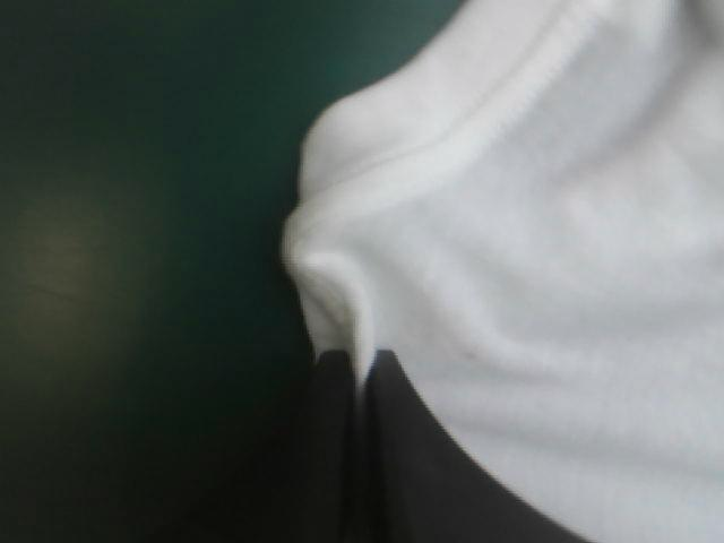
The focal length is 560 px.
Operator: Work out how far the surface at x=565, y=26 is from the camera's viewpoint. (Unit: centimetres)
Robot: Roughly 14 centimetres
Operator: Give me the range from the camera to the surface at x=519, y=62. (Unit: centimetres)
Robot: Roughly 14 centimetres
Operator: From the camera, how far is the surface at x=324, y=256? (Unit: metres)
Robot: Roughly 0.13 metres
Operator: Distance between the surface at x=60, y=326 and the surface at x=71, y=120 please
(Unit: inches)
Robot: Roughly 2 inches
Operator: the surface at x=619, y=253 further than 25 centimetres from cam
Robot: No
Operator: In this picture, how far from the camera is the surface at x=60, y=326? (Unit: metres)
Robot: Roughly 0.13 metres
